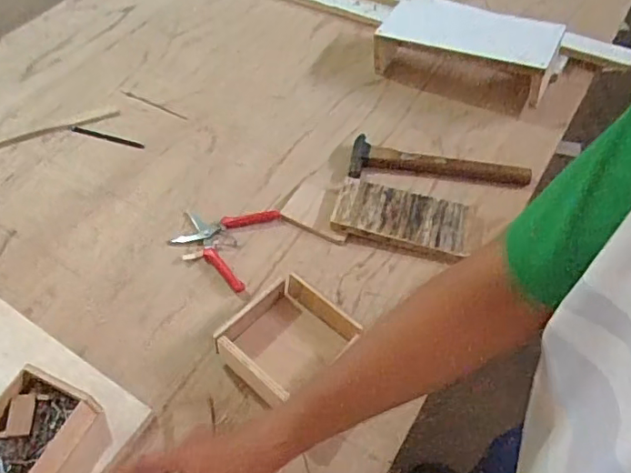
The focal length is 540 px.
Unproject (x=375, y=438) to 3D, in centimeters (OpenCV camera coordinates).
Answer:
(7.5, 25.3, 67.8)

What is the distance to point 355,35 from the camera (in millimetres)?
1208

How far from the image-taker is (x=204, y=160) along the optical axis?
1.017m

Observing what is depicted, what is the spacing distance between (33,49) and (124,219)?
2.103ft

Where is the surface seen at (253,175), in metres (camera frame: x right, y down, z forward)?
(-0.114, -0.112, 0.991)

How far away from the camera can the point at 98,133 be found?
1046 millimetres

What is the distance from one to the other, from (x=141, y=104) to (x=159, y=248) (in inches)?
14.85

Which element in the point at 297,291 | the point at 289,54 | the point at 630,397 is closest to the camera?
the point at 630,397

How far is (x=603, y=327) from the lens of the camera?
1.029ft

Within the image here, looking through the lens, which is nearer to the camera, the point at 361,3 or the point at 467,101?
the point at 467,101

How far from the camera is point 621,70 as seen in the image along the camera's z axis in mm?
1062

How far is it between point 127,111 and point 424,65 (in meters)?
0.590

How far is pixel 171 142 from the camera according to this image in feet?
3.443

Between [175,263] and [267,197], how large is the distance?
0.668 ft

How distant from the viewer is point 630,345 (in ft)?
0.935

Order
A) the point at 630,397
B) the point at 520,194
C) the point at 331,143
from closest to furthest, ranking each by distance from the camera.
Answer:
the point at 630,397
the point at 520,194
the point at 331,143

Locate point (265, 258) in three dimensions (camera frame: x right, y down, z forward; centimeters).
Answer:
(-7.9, 3.5, 85.4)

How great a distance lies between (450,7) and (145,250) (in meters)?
0.793

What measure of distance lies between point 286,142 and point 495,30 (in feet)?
1.553

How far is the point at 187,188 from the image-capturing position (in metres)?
0.977

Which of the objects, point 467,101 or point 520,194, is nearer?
point 520,194

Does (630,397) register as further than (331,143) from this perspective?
No

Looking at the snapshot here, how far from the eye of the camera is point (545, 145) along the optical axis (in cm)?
94.9
